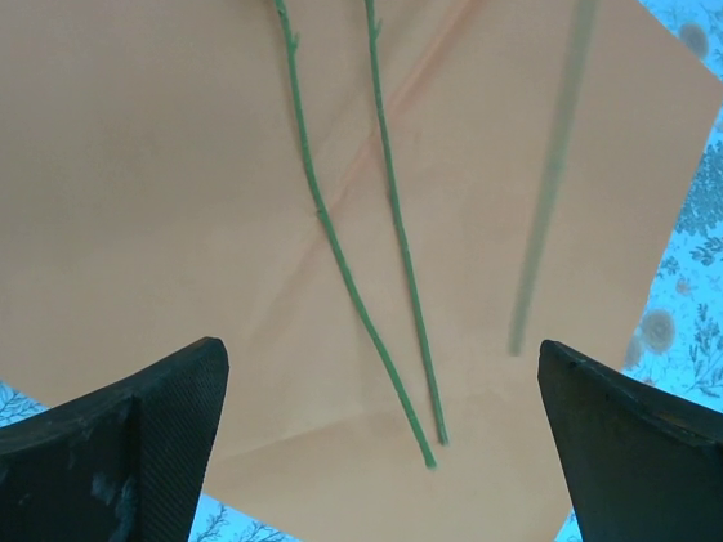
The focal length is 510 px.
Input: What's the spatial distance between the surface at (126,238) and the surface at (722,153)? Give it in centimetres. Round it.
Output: ~55 cm
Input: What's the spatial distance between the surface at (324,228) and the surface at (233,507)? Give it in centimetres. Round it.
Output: ~19 cm
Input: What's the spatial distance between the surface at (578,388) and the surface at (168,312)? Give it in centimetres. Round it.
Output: ~26 cm
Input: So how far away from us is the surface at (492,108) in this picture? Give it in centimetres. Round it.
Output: ~41 cm
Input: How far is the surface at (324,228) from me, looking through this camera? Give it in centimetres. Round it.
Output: ~35 cm
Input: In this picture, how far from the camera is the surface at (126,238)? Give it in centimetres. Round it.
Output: ~31 cm
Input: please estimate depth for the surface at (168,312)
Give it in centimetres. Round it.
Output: ~32 cm
